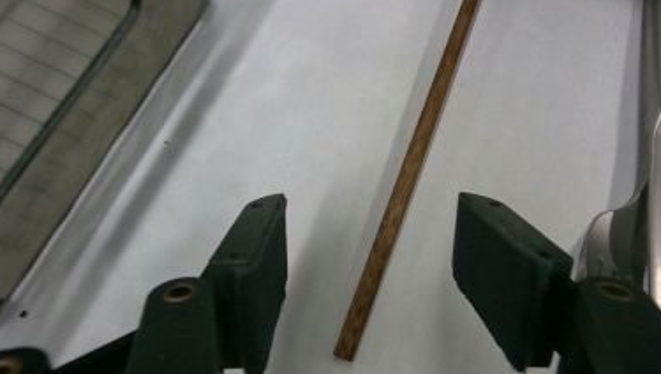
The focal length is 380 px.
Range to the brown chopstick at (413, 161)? 147mm
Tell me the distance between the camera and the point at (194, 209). 140mm
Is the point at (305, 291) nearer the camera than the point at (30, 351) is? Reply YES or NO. NO
